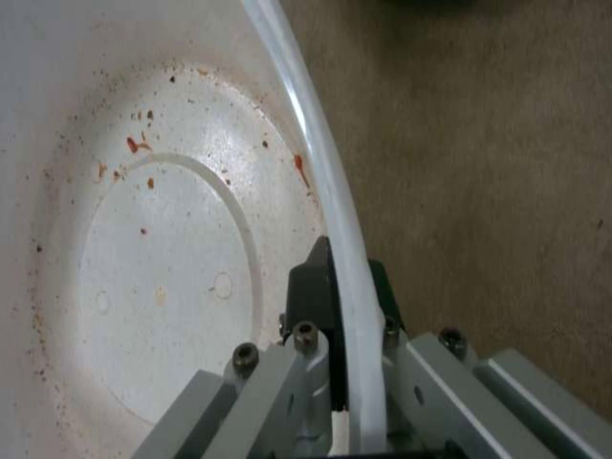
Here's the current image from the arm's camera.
How far off is pixel (72, 276) from pixel (465, 139) (millimetres)? Number only.
Answer: 643
Answer this for the image: pixel (57, 204) closer to the camera than pixel (362, 202)? Answer yes or no.
Answer: yes
From the camera, how far is pixel (201, 246) (millimetres)? Number only.
Answer: 185
Say the depth of pixel (465, 139). Give it in millimetres. Number only.
Answer: 610
Is pixel (444, 51) out past 260 millimeters from the camera? Answer yes or no.
Answer: yes
Along the viewing direction, how far away is pixel (72, 276) (millimetres)? Number only.
Answer: 201
